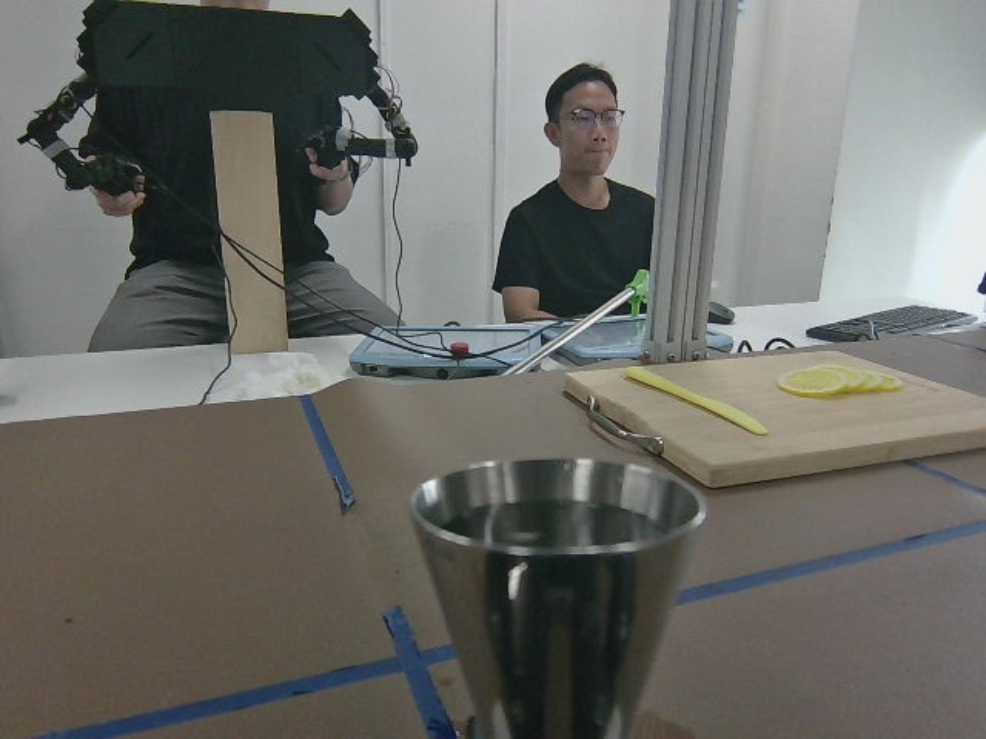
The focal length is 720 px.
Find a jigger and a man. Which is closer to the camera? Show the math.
Jigger: pixel (556, 558), depth ≈ 10.0 cm
Man: pixel (576, 239), depth ≈ 186.4 cm
Depths: 10.0 < 186.4
Answer: jigger
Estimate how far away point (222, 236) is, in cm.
116.9
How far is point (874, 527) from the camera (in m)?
0.431
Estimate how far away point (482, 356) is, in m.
1.079
